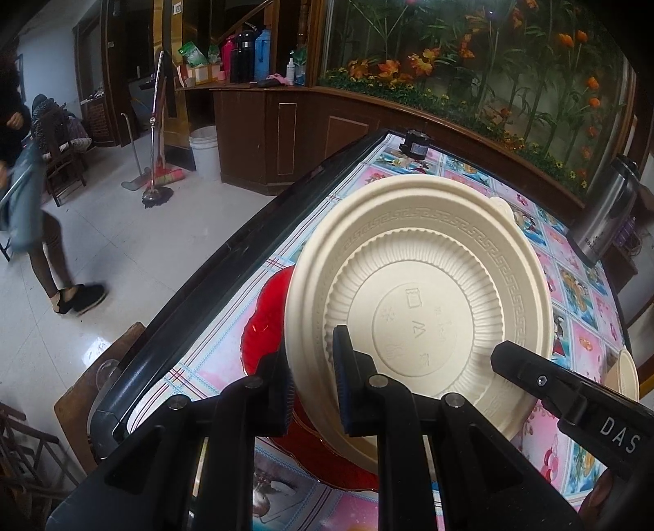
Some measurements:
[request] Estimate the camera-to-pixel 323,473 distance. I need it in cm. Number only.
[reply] 10.5
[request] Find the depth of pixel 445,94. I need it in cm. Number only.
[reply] 94.0
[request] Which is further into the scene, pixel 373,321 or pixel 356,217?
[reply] pixel 373,321
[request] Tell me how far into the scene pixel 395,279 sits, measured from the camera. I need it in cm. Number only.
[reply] 14.3
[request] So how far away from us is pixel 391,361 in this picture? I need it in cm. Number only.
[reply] 12.8
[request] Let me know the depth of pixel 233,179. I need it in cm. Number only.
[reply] 167.4
